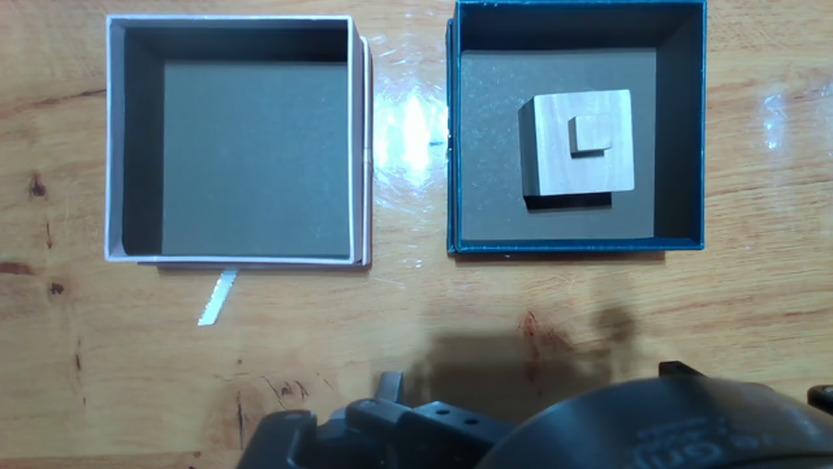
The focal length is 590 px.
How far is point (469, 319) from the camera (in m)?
0.427
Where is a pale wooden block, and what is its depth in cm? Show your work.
Position in the image: (577, 162)
Edges: (521, 146), (631, 140)
Apparent size = √((631 - 521)² + (146 - 140)²) = 110 px
Real size ≈ 7.0 cm
Depth = focal length · real size / apparent size = 590 · 7.0 / 110 = 37.5 cm
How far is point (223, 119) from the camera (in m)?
0.419
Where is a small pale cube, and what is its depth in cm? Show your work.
Position in the image: (591, 136)
Edges: (569, 136), (610, 132)
Apparent size = √((610 - 569)² + (136 - 132)²) = 41 px
Real size ≈ 2.3 cm
Depth = focal length · real size / apparent size = 590 · 2.3 / 41 = 33.1 cm
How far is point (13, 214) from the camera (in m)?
0.427
